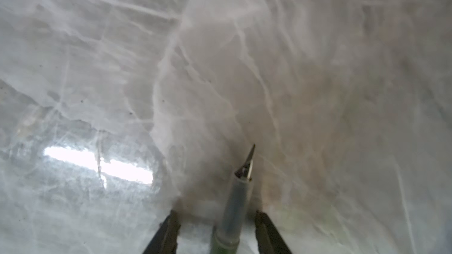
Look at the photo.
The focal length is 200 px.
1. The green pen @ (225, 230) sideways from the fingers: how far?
0.006 meters right
